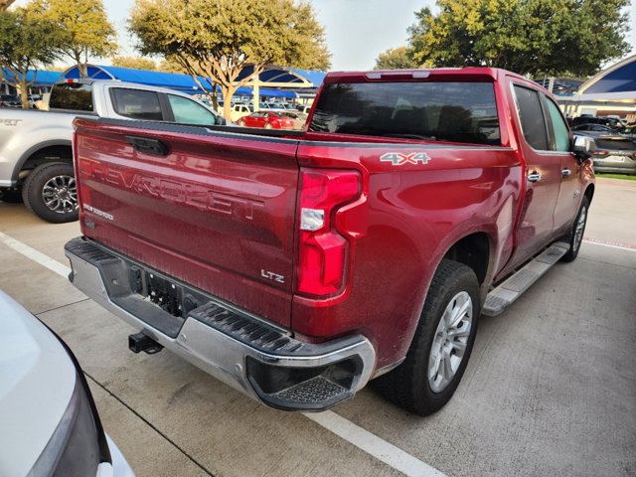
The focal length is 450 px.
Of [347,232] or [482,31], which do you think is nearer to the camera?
[347,232]

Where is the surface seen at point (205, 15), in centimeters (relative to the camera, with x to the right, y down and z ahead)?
(-497, -983, 1991)

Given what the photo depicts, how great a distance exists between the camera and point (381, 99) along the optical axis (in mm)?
3418

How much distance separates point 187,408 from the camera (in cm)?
254

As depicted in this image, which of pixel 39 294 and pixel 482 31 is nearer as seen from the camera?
pixel 39 294

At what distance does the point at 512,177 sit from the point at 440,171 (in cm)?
97

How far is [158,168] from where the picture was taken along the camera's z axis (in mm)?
2145

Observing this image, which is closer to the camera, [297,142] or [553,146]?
[297,142]

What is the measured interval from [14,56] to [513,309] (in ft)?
103

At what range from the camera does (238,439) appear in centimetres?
232

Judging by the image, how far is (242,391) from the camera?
1.82 m

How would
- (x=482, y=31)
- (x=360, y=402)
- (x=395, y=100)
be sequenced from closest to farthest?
(x=360, y=402), (x=395, y=100), (x=482, y=31)

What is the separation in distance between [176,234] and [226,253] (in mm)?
361

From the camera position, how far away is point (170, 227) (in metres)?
2.18

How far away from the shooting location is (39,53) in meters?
26.1

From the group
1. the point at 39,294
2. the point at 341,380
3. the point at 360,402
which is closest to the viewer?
the point at 341,380

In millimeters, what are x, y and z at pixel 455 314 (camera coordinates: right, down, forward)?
(766, 423, 2514)

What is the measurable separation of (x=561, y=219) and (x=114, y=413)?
3.98m

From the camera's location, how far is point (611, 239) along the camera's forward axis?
21.6 ft

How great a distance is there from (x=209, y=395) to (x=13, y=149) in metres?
4.79

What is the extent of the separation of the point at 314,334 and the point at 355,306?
20 cm

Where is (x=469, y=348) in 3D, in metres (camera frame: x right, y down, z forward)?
(0.91, 0.66, 2.72)

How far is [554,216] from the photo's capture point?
3887mm
